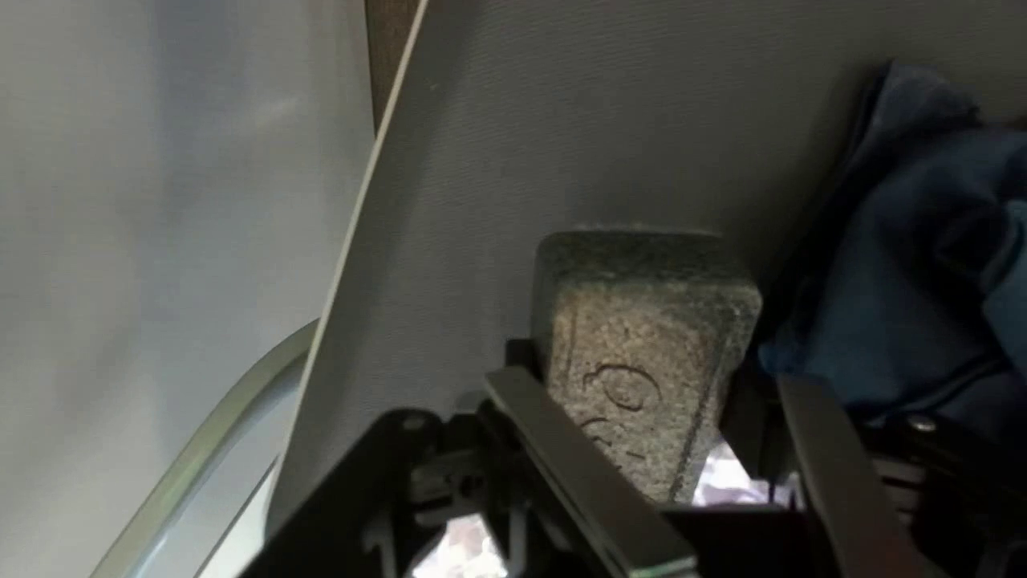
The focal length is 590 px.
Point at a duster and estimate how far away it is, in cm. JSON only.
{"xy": [634, 361], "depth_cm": 14.6}
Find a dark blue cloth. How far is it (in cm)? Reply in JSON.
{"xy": [923, 265], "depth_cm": 19.9}
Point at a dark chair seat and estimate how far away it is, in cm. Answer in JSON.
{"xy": [465, 201], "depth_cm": 23.0}
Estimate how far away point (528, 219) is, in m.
0.233
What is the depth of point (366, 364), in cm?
26.0
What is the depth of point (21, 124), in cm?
32.7
